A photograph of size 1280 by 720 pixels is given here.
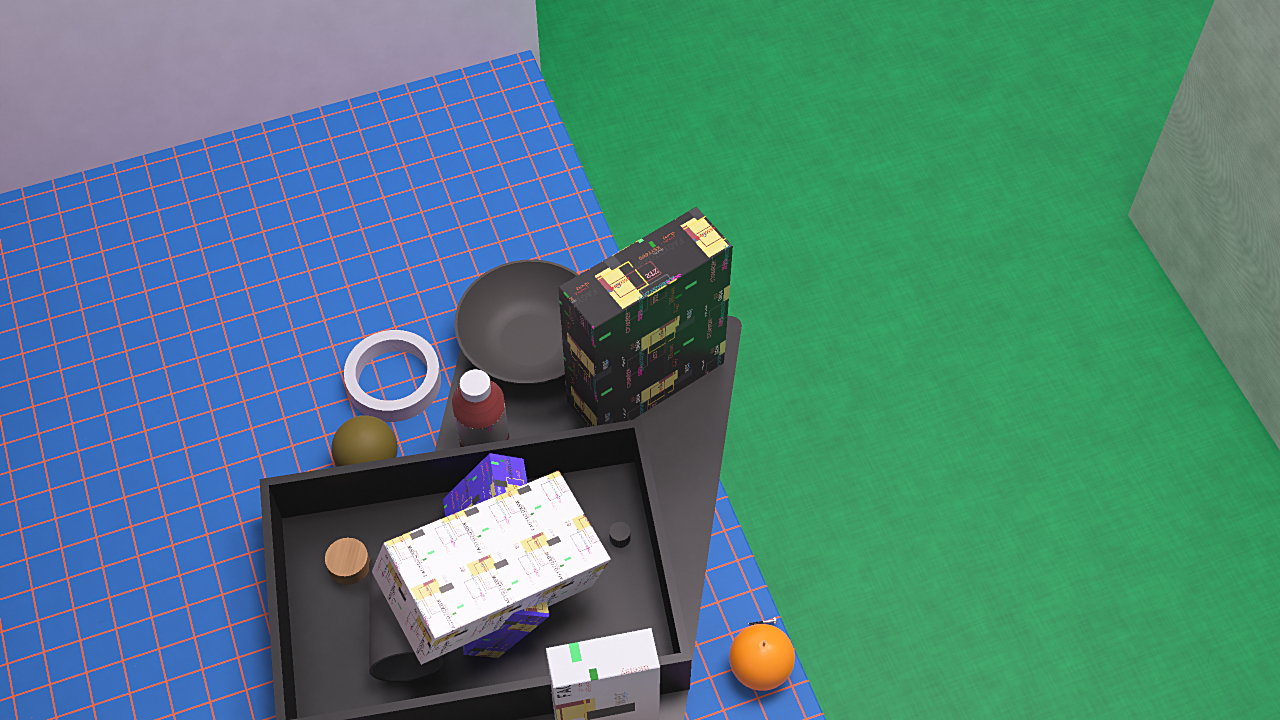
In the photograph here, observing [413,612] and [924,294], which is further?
[924,294]

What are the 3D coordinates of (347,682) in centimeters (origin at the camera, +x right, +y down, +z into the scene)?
(-28.0, 30.9, 161.2)

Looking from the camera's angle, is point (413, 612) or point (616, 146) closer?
point (413, 612)

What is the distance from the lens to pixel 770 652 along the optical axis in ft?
5.156

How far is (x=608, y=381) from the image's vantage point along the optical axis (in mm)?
1669

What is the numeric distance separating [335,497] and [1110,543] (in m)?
1.466

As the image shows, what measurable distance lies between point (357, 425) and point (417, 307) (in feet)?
0.662

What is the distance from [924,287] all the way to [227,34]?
147.5 centimetres

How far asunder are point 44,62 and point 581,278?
65.6 cm

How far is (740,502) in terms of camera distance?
8.963 feet

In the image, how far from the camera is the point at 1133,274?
2969mm

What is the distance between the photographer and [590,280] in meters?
1.602

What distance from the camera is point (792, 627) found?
8.584 ft

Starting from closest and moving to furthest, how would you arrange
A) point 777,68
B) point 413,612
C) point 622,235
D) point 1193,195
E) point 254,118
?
point 413,612 → point 254,118 → point 1193,195 → point 622,235 → point 777,68

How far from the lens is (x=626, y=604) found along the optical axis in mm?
1654

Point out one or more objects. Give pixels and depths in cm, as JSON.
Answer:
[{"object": "bottle", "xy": [479, 410], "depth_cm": 167.0}, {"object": "cylinder", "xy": [347, 561], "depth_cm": 165.7}]

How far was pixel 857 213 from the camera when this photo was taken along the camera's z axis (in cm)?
304.1

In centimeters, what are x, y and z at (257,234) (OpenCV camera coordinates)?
(-43.2, -14.2, 189.9)
